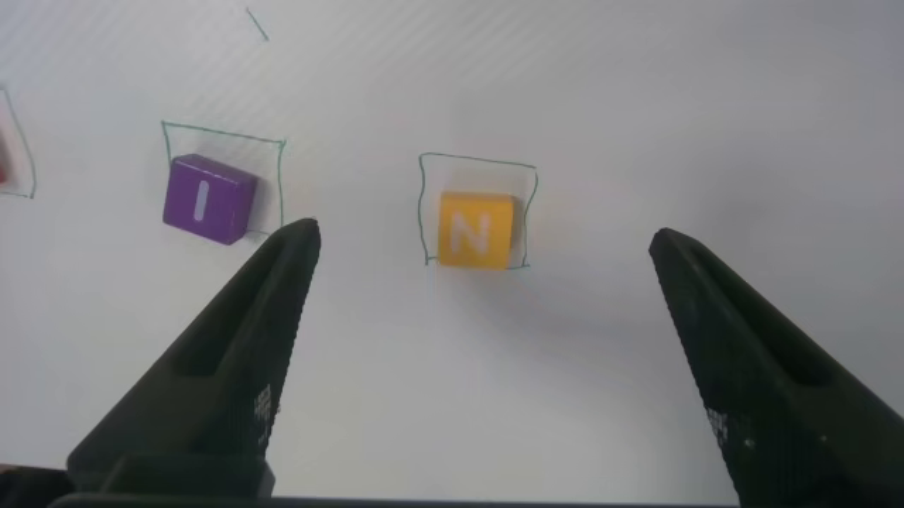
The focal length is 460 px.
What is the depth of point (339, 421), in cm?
23.8
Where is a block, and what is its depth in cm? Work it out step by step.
Location: (212, 188)
Opposite edges: (196, 234), (220, 163)
Size in the image = √((220 - 196)² + (234 - 163)²) = 75 px
Physical size ≈ 3.1 cm
Depth = focal length × physical size / size in the image = 460 × 3.1 / 75 = 19.0 cm
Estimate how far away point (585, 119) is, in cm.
18.7
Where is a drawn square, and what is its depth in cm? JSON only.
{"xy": [459, 174], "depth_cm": 19.6}
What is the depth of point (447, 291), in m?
0.213
